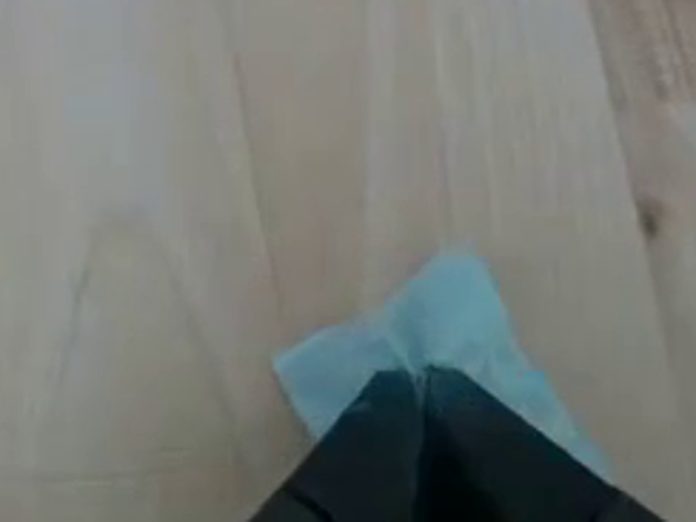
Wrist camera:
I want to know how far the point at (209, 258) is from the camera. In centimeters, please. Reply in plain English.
The point at (209, 258) is at a depth of 9.6 cm.
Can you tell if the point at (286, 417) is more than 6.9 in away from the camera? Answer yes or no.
no
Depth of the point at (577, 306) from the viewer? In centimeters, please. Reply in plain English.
From where the picture was taken, the point at (577, 306) is about 10.1 cm away.
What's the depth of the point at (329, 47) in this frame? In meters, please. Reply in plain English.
Seen from the camera, the point at (329, 47) lies at a depth of 0.100 m.
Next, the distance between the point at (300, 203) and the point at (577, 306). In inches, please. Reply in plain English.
The point at (577, 306) lies at a distance from the point at (300, 203) of about 1.3 in.
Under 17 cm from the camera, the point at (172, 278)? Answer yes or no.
yes
